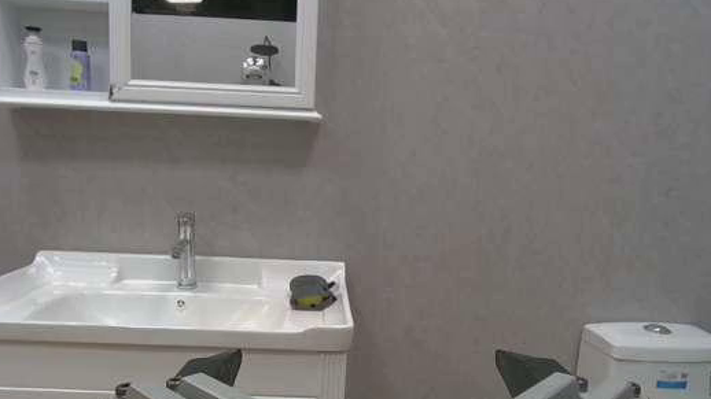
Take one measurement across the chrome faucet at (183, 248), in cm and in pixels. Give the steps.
Real size ≈ 19.6 cm
Edge pixels: (182, 213), (185, 288)
Size in the image = √((185 − 182)² + (288 − 213)²) = 75 px
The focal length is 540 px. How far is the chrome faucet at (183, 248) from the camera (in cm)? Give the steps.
Distance from the camera = focal length × real size ÷ size in the image = 540 × 19.6 ÷ 75 = 141.1 cm
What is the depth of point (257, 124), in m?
1.396
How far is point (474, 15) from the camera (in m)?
1.378
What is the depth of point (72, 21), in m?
1.333
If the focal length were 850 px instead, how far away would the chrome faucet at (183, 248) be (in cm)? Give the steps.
Distance from the camera = focal length × real size ÷ size in the image = 850 × 19.6 ÷ 75 = 222.1 cm
